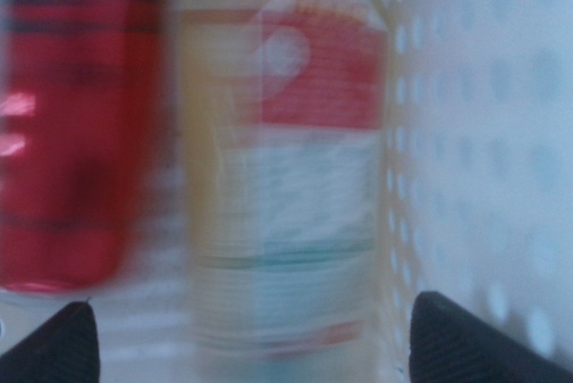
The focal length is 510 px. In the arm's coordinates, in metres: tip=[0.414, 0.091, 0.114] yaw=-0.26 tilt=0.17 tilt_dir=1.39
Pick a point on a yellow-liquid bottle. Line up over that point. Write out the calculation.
Yellow-liquid bottle: at (287, 194)
Going straight down, the gripper lands at: (249, 249)
Gap right in the picture: about 0.014 m
Gap up in the picture: about 0.020 m
Picture right, in the arm's axes = (cos(yaw), sin(yaw)) = (cos(-0.26), sin(-0.26)) = (0.966, -0.257)
Picture up, in the arm's axes = (-sin(yaw), cos(yaw)) = (0.257, 0.966)
Move = gap right * picture right + gap up * picture up = 0.014 * (0.966, -0.257) + 0.020 * (0.257, 0.966) = (0.019, 0.016) m
Target = tip + move = (0.414, 0.091) + (0.019, 0.016) = (0.433, 0.107) m
Length of the move = sqrt(0.019^2 + 0.016^2) = 0.025 m
Lined up to begin with (within 0.02 m)? 0.025 >= 0.02, so no
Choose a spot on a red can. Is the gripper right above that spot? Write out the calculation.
Red can: at (59, 148)
Going straight down, the gripper lands at: (249, 249)
Gap right in the picture: about -0.068 m
Gap up in the picture: about 0.040 m
Picture right, in the arm's axes = (cos(yaw), sin(yaw)) = (cos(-0.26), sin(-0.26)) = (0.966, -0.257)
Picture up, in the arm's axes = (-sin(yaw), cos(yaw)) = (0.257, 0.966)
Move = gap right * picture right + gap up * picture up = -0.068 * (0.966, -0.257) + 0.040 * (0.257, 0.966) = (-0.055, 0.056) m
Target = tip + move = (0.414, 0.091) + (-0.055, 0.056) = (0.359, 0.147) m
Length of the move = sqrt((-0.055)^2 + 0.056^2) = 0.078 m
Lined up (within 0.02 m)? 0.078 >= 0.02, so no
